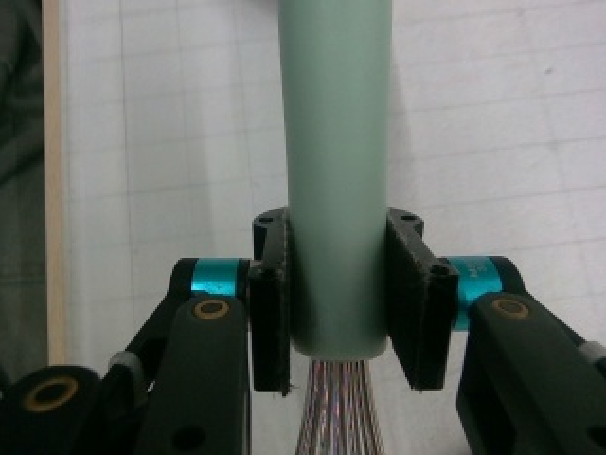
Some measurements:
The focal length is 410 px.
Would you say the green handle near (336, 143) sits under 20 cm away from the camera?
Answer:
yes
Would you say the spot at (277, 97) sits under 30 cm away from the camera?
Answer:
yes
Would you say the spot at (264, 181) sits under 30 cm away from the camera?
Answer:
yes
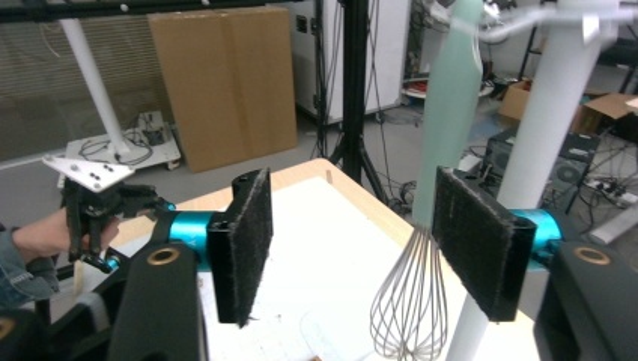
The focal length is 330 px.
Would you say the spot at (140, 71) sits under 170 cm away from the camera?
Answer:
no
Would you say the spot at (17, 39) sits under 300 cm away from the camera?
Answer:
yes
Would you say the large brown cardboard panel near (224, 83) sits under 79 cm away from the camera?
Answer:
no
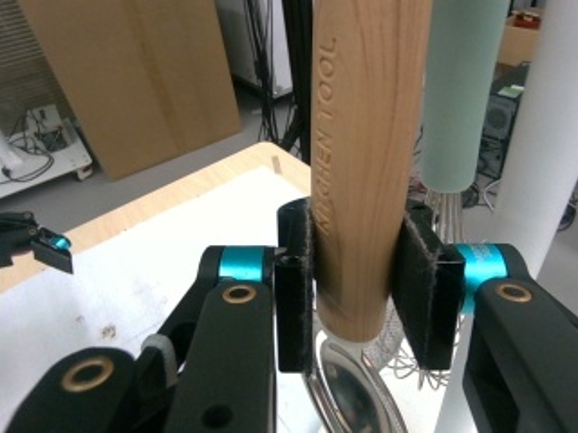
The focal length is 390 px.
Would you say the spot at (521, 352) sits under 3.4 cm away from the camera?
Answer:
no
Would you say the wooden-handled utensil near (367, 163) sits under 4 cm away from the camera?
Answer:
no
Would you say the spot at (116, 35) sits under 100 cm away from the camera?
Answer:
no
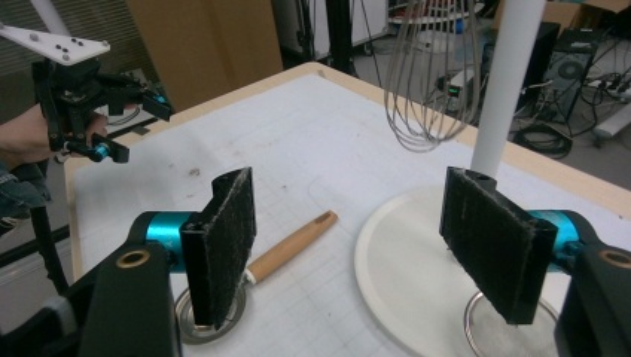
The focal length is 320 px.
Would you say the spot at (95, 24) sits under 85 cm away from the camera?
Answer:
no
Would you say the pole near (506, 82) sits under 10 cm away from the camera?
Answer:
no
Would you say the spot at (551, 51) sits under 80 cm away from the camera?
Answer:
no
